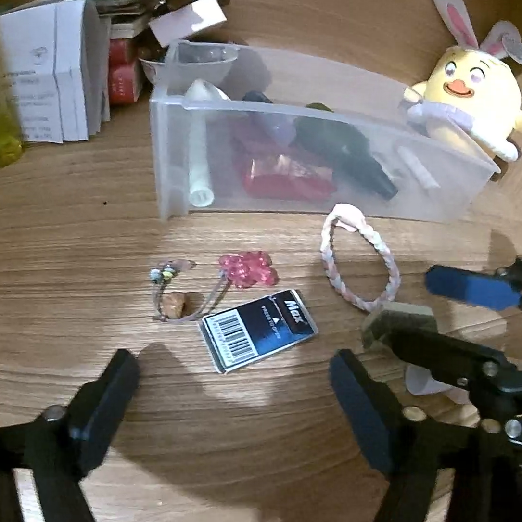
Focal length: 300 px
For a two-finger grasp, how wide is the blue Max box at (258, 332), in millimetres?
28 millimetres
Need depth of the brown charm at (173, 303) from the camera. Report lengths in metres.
0.14 metres
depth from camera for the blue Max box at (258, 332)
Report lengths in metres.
0.13 metres
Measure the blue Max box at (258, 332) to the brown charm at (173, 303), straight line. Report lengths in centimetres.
4 centimetres
